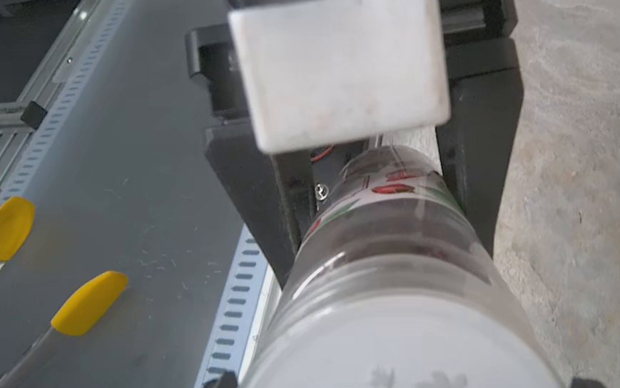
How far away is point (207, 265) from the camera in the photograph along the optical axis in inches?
20.28

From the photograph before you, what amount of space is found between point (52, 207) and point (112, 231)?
4.42 inches

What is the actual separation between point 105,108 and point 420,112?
28.15 inches

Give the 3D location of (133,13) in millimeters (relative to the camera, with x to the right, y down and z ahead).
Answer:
(-277, -274, 814)

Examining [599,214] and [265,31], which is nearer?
[265,31]

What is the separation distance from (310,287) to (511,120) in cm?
8.8

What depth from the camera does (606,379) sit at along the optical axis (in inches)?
12.73

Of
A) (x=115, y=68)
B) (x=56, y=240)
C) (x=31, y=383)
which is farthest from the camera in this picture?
(x=115, y=68)

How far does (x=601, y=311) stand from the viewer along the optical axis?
341mm

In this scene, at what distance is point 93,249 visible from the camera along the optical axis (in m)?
0.59

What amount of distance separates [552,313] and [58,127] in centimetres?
67.4

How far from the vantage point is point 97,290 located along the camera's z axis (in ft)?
1.71

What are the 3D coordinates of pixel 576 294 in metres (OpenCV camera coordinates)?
(0.208, 0.074, 0.354)

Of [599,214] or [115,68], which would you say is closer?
[599,214]

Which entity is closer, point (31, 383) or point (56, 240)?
point (31, 383)

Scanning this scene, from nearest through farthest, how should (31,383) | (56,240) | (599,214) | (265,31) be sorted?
(265,31) < (599,214) < (31,383) < (56,240)

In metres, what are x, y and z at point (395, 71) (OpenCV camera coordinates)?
(0.013, -0.017, 0.068)

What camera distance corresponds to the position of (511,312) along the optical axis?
7.9 centimetres

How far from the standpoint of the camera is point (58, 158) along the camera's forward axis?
27.64 inches

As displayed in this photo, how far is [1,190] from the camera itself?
71.4cm

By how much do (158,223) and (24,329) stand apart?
15.8 cm

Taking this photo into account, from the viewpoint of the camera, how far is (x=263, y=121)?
0.240 ft

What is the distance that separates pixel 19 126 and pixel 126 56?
16.4 cm
